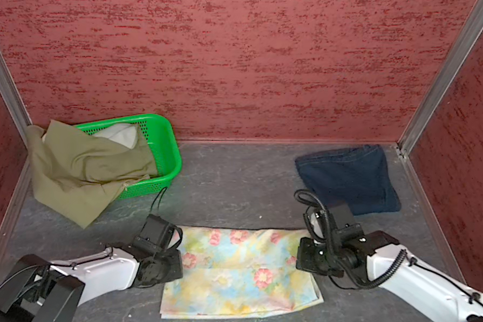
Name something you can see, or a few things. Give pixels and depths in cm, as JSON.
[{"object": "blue denim skirt", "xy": [367, 177], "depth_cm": 111.0}, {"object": "olive green skirt", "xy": [77, 173], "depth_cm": 114.1}]
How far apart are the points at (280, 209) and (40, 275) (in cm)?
71.1
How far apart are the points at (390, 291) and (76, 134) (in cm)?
91.1
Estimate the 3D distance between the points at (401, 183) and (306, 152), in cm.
28.8
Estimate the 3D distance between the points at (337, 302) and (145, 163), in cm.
64.6
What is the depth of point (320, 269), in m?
0.80
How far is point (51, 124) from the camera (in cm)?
112.9
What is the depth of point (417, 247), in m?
1.01
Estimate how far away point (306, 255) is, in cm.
80.4
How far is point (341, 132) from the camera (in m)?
1.25
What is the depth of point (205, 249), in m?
0.97
